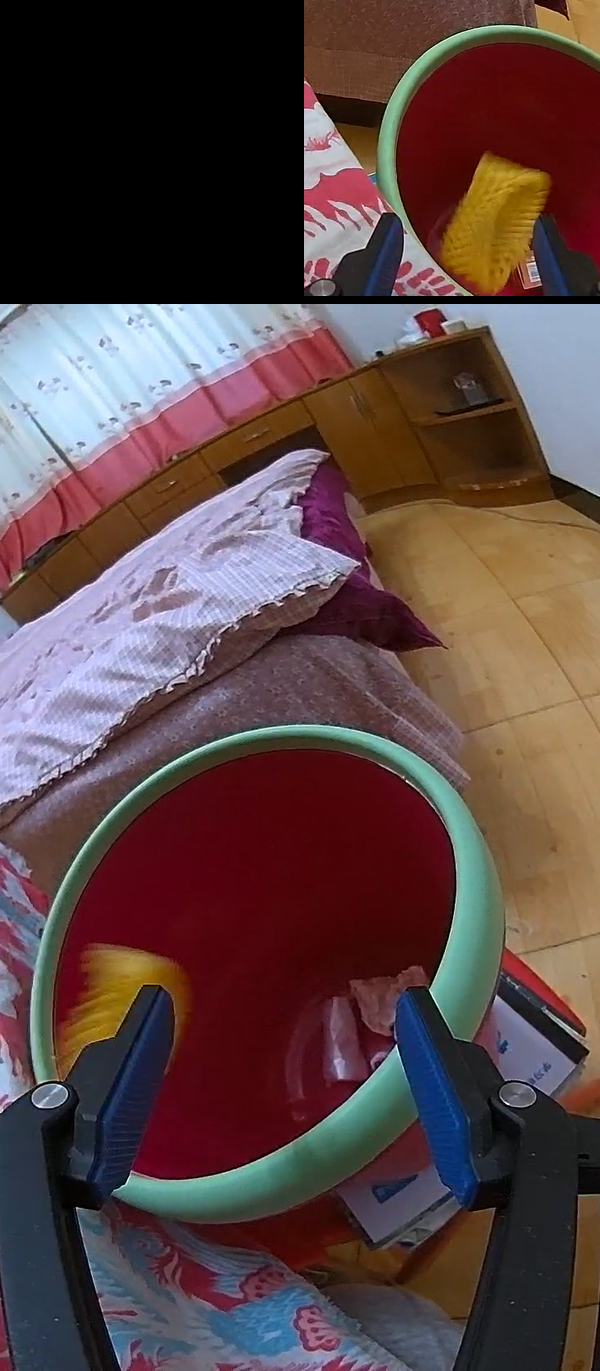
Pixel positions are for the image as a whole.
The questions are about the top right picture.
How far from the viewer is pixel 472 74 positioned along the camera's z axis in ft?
0.902

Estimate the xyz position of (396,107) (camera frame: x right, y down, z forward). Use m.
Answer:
(-0.035, -0.025, 0.214)

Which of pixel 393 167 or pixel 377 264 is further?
pixel 393 167

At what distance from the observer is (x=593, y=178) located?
34.7 cm

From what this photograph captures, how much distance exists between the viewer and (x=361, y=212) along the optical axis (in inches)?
6.29

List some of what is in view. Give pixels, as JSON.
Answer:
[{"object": "yellow foam net", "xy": [496, 223]}]

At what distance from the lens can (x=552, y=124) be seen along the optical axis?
340 mm

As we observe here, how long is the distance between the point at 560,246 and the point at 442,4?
501 millimetres

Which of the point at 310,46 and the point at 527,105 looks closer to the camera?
the point at 527,105

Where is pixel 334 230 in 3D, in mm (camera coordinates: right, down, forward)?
(-55, 39, 153)

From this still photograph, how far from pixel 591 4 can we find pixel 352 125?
3.842 ft

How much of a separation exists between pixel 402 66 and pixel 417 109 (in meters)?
0.404

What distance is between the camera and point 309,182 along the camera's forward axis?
0.165 m

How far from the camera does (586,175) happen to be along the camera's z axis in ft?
1.165

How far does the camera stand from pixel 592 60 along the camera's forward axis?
0.278m

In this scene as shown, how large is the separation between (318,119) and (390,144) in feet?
0.147

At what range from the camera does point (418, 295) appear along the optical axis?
0.465 ft

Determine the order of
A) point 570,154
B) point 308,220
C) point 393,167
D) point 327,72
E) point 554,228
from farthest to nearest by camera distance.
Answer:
point 327,72 → point 570,154 → point 393,167 → point 308,220 → point 554,228
